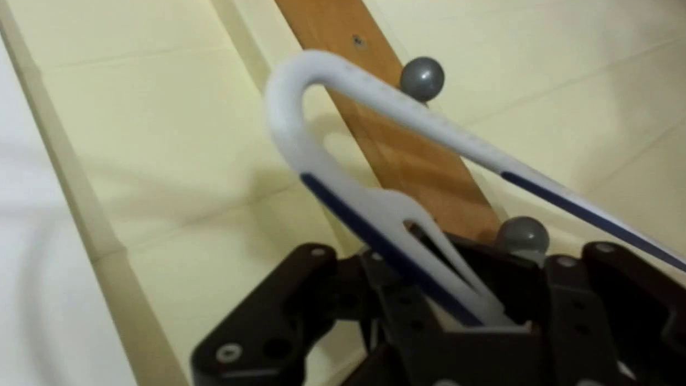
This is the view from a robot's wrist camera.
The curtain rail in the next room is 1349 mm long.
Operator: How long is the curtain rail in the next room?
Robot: The curtain rail in the next room is 1349 mm long.
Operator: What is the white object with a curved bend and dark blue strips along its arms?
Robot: It is a clothes hanger.
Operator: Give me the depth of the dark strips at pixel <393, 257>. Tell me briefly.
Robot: Its depth is about 11.2 cm.
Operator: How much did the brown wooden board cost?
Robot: Can't tell from the photo
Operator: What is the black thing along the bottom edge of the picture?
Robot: Your gripper
